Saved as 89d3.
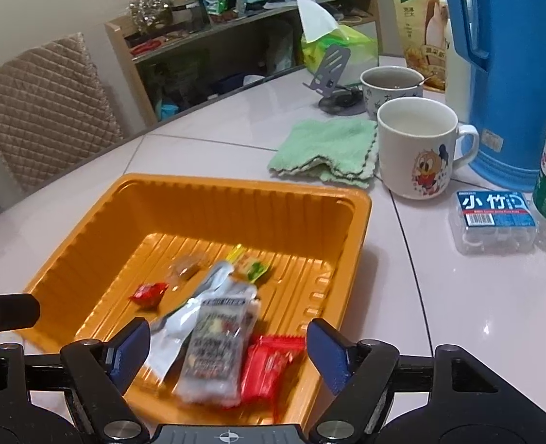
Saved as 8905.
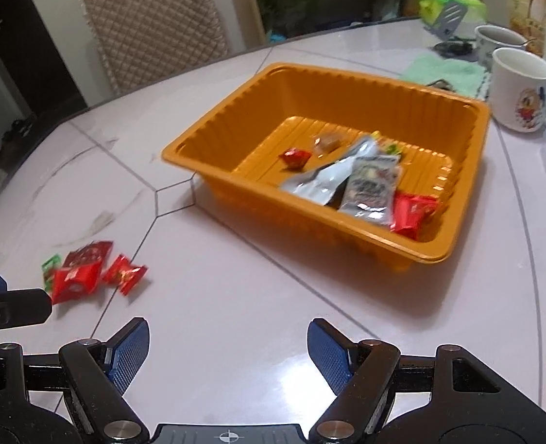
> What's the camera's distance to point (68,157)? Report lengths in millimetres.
523 mm
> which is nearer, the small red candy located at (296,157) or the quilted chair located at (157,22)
The small red candy
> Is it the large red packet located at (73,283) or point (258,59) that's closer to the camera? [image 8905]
The large red packet located at (73,283)
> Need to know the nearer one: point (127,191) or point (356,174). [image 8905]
Point (356,174)
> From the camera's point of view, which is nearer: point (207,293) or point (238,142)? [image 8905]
Point (207,293)
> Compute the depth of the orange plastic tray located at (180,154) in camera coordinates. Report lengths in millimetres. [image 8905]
345 mm
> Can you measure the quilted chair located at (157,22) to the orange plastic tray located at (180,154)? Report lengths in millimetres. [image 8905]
964 mm
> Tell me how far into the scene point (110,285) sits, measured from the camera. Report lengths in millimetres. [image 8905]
328 mm
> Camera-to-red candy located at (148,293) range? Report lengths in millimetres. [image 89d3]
312 mm
